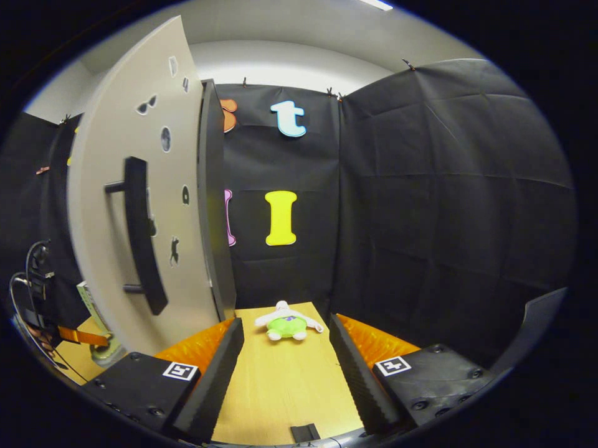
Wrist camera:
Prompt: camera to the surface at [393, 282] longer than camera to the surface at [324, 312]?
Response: no

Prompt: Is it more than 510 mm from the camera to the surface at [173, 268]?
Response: no

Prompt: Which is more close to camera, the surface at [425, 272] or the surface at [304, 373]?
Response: That's the surface at [304, 373].

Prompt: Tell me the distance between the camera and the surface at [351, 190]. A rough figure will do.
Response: Depth: 852 mm.

